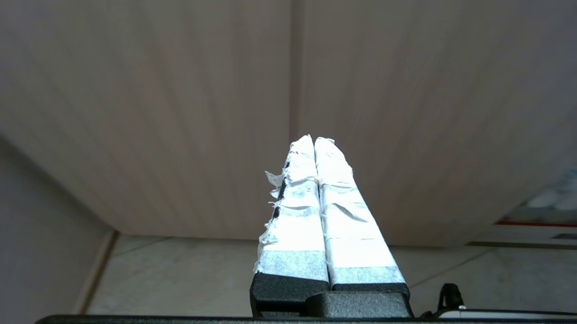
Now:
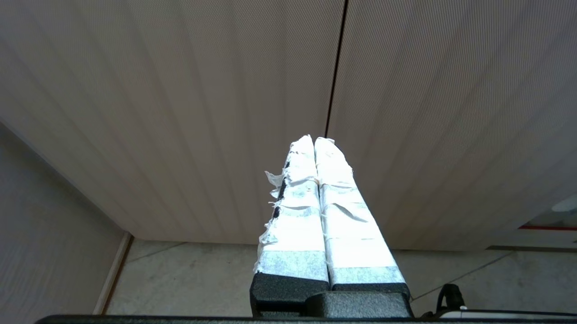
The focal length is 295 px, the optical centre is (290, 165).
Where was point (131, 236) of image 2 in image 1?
[116, 231]
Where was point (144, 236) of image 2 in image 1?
[129, 231]
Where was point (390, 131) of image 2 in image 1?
[357, 124]
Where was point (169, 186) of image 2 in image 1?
[148, 180]
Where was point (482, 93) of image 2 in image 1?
[443, 87]
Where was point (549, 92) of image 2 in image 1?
[507, 86]
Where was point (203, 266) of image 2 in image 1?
[187, 260]
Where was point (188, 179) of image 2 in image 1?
[166, 173]
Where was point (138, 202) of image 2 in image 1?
[119, 196]
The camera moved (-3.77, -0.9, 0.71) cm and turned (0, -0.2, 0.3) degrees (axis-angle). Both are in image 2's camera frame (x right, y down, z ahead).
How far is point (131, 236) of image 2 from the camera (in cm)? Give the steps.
Same point in image 1: (116, 231)
Lens distortion: small
Without the rotation = (116, 231) rotated by (0, 0.2, -0.3) degrees = (118, 232)
Disparity in x = 118 - 131 = -13 px
Pixels from centre = 118 - 290 = -172 px
Depth = (focal length · move right - pixels from centre · move ahead) / disparity = (295 · (-3.77) - (-172) · 0.71) / (-13) = (-1112.15 - (-122.12)) / (-13) = -990.03 / (-13) = 76.2 cm
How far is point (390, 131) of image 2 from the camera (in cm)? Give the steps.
Same point in image 1: (357, 124)
Lens distortion: small
Without the rotation = (357, 124) rotated by (0, 0.2, -0.3) degrees = (358, 124)
Disparity in x = 358 - 390 = -32 px
Pixels from centre = 358 - 290 = 68 px
Depth = (focal length · move right - pixels from centre · move ahead) / disparity = (295 · (-3.77) - 68 · 0.71) / (-32) = (-1112.15 - 48.28) / (-32) = -1160.43 / (-32) = 36.3 cm
